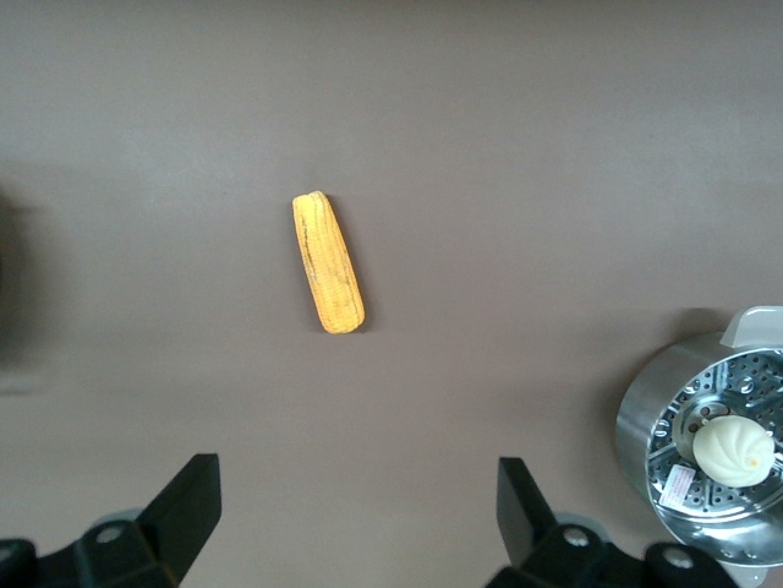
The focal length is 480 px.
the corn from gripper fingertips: 36.1 centimetres
